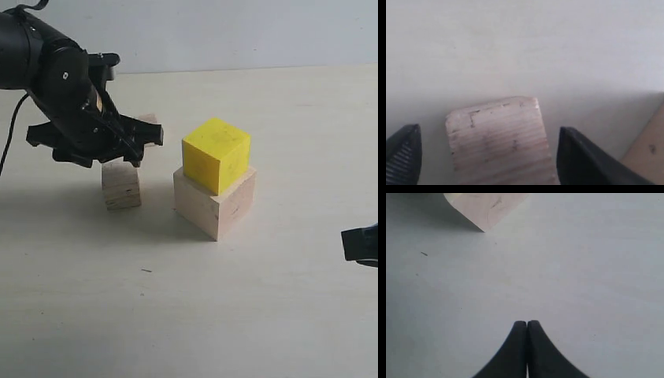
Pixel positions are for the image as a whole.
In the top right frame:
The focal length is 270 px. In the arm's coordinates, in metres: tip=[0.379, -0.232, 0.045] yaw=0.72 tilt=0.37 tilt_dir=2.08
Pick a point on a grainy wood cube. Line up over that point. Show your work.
Grainy wood cube: pixel (502, 151)
Where the gripper would land: (490, 136)
Offset right in the picture ≈ 0.006 m
Offset up in the picture ≈ -0.008 m
Picture right, in the arm's axes = (cos(yaw), sin(yaw)) = (cos(0.72), sin(0.72)) = (0.752, 0.659)
Picture up, in the arm's axes = (-sin(yaw), cos(yaw)) = (-0.659, 0.752)
Move = offset right * picture right + offset up * picture up = 0.006 * (0.752, 0.659) + (-0.008) * (-0.659, 0.752) = (0.010, -0.002) m
Goal = tip + move = (0.379, -0.232) + (0.010, -0.002) = (0.389, -0.234) m
Length of the move = sqrt(0.010^2 + (-0.002)^2) = 0.010 m
Already lined up (within 0.02 m)? 0.010 < 0.02, so yes
